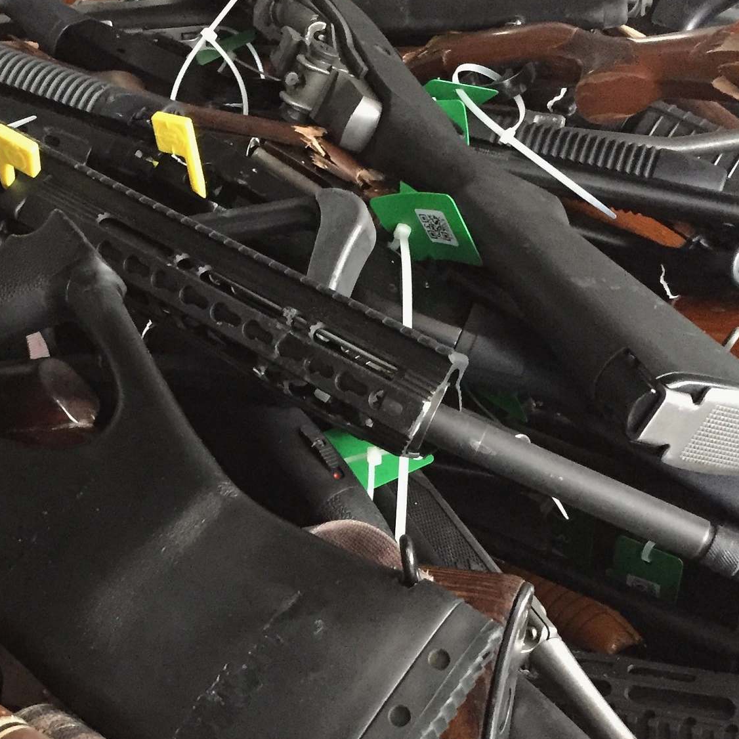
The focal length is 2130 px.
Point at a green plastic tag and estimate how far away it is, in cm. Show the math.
Pixel: (364, 463)
Endpoints: (325, 436), (413, 473)
Span in the image = √((413 − 325)² + (473 − 436)²) = 95 px
Actual span ≈ 5.0 cm
Depth = focal length × actual span / span in the image = 2130 × 5.0 / 95 = 112.1 cm
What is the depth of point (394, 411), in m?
1.045
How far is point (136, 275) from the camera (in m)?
1.169
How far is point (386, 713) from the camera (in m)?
0.955
